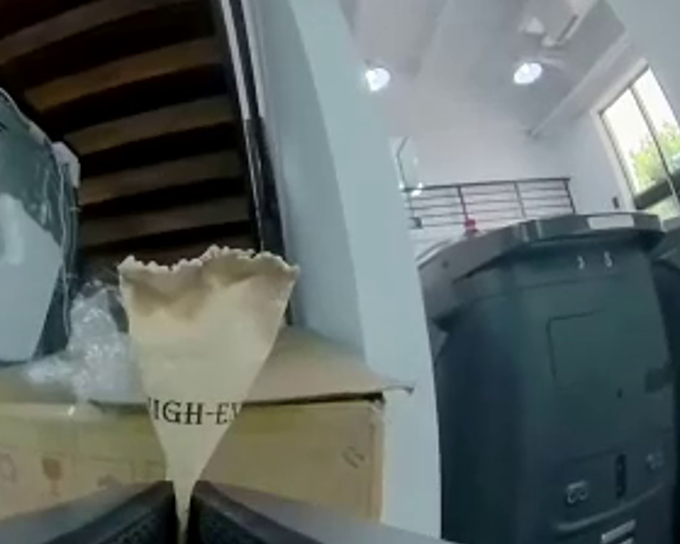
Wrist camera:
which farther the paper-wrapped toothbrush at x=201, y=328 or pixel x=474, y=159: pixel x=474, y=159
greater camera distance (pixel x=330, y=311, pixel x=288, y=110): pixel x=288, y=110
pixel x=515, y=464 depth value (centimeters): 65
